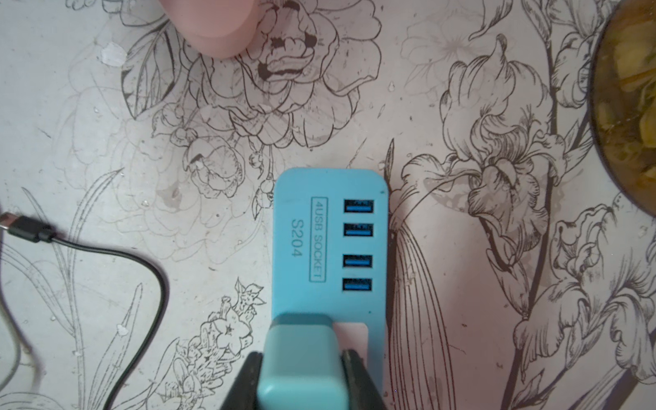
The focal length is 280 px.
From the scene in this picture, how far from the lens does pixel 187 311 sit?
13.7cm

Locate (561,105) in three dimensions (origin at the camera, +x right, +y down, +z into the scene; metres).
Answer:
(0.129, -0.052, 0.171)

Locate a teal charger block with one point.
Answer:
(300, 395)

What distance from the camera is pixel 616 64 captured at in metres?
0.161

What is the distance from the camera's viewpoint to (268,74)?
144 mm

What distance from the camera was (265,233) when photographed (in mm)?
144

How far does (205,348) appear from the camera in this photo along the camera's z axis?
139 mm

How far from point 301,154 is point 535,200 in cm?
13.3

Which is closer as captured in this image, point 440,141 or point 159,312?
point 159,312

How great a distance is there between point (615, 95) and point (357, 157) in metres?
0.135

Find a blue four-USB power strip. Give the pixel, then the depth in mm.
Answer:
[297,246], 114 mm

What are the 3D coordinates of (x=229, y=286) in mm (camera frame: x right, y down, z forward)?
(-52, 40, 141)

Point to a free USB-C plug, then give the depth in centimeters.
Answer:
[18,224], 11.8 centimeters

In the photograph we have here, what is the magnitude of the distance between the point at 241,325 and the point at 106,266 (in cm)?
7.4

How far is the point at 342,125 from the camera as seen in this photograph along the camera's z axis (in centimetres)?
15.0

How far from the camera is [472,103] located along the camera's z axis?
0.532ft

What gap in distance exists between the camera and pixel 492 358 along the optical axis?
6.51 inches

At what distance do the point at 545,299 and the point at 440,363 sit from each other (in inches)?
2.73

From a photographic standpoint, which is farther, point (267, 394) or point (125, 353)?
point (125, 353)

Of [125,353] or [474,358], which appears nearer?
[125,353]
